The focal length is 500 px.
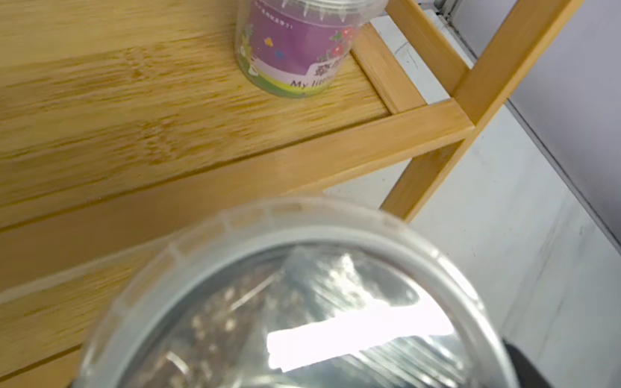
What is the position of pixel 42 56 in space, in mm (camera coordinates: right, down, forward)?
(-118, -57, 215)

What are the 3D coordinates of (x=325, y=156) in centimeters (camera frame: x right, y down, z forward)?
(0.6, -1.7, 22.4)

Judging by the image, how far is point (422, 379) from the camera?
7.7 cm

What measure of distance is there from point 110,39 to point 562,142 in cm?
69.4

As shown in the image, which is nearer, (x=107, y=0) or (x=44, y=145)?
(x=44, y=145)

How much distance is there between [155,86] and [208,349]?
172 millimetres

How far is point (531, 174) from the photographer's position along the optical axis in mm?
700

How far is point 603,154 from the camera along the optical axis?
0.691 metres

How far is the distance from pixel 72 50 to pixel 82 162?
0.188 feet

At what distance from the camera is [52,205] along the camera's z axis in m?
0.188

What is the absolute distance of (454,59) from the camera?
25.6cm

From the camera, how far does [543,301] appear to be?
1.995 feet

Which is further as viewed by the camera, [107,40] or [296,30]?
[107,40]

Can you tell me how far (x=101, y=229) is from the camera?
18.5cm

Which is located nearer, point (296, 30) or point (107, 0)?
point (296, 30)

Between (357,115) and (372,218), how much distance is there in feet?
0.561

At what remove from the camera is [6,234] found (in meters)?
0.175

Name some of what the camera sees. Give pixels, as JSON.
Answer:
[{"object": "clear lid", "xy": [297, 385]}]
